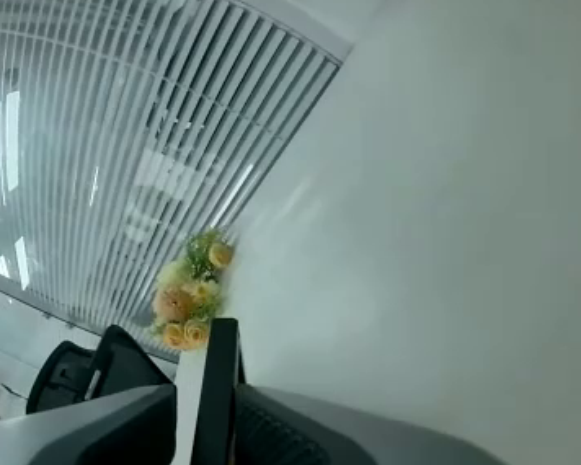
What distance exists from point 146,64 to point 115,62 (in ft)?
0.19

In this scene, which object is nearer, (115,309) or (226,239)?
(226,239)

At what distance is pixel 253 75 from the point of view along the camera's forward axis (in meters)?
0.37

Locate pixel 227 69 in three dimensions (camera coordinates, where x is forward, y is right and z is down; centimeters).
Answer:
(36.0, -8.3, -26.6)

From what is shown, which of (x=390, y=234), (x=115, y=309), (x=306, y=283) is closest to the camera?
(x=390, y=234)

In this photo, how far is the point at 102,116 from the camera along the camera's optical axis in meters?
0.35

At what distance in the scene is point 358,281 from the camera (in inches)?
6.73

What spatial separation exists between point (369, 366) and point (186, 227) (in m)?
0.49

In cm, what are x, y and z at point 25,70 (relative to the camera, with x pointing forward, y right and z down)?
(25.5, -46.4, -34.8)

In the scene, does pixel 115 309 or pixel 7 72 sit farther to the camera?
pixel 115 309

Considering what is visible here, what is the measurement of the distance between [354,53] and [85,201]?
1.990ft

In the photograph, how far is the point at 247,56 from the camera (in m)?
0.35

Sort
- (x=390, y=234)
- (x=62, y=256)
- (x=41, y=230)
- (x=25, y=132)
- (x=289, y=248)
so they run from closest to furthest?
(x=390, y=234)
(x=289, y=248)
(x=25, y=132)
(x=41, y=230)
(x=62, y=256)

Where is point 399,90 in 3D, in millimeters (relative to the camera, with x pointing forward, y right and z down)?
(224, 106, -129)

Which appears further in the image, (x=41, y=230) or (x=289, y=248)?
(x=41, y=230)

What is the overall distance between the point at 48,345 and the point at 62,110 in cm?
119.5

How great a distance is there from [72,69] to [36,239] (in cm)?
50.0

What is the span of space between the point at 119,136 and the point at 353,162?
1.371 feet

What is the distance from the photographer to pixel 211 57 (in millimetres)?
346

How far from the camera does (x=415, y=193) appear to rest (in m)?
0.17

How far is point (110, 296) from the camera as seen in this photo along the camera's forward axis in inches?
24.68

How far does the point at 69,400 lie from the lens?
0.36 m

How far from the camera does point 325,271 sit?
0.669ft
